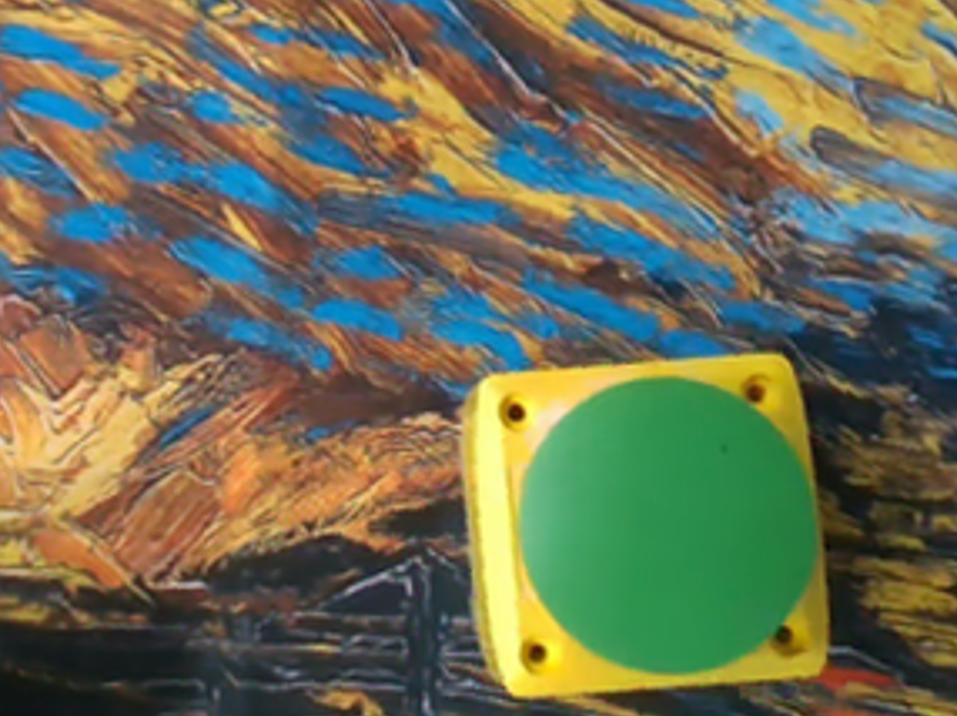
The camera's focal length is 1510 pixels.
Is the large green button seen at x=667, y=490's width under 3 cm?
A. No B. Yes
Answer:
A
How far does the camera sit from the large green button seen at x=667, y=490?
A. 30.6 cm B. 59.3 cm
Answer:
A
